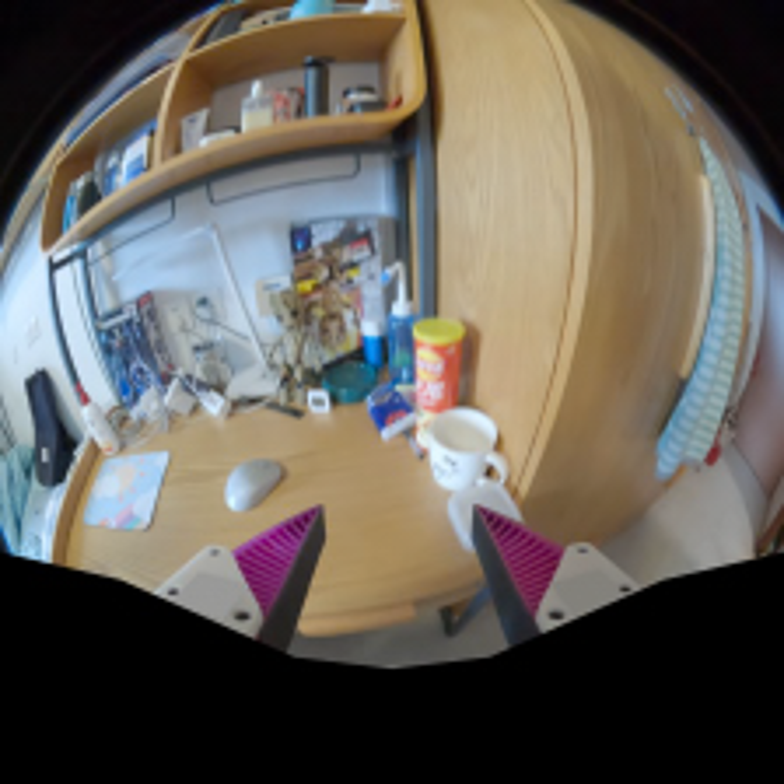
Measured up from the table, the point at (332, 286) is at 21.3 cm.
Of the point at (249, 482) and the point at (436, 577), the point at (436, 577) is lower.
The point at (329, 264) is 26.3 cm above the table.
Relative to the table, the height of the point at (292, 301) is 20.6 cm.
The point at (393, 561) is 0.0 cm above the table.
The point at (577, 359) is 24.9 cm above the table.
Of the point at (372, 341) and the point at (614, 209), the point at (372, 341) is lower.
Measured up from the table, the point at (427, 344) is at 20.0 cm.
